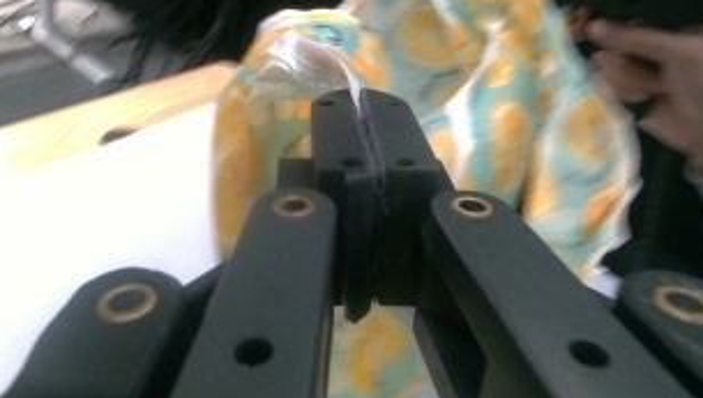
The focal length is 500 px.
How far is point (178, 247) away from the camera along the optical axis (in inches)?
16.33

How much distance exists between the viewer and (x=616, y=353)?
2.22 inches

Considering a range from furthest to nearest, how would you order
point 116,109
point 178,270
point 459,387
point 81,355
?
point 116,109 → point 178,270 → point 459,387 → point 81,355

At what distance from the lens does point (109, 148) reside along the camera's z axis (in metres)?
0.494

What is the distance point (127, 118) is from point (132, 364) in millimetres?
576

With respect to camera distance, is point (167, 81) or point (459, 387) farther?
point (167, 81)

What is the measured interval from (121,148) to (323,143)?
463 mm

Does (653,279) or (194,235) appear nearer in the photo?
(653,279)

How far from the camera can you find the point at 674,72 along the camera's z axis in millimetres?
335

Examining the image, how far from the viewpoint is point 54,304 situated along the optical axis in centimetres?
34.6

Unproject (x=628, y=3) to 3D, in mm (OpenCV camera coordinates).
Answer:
(172, -122, 316)

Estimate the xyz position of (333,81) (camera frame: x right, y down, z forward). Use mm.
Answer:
(-5, -33, 137)

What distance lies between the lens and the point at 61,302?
34.8 cm

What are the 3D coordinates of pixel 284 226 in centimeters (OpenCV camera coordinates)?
(-1.0, 0.4, 7.6)

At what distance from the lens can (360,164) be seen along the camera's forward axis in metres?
0.093

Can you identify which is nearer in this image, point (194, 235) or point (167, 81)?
point (194, 235)

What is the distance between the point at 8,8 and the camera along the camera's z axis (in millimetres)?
1772

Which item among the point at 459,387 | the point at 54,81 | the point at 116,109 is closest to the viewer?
the point at 459,387

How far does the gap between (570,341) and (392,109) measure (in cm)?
7.2

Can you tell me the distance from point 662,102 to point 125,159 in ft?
1.517

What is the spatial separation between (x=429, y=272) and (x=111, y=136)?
1.730 ft

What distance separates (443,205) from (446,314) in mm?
18

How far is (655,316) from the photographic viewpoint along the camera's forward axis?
0.207ft
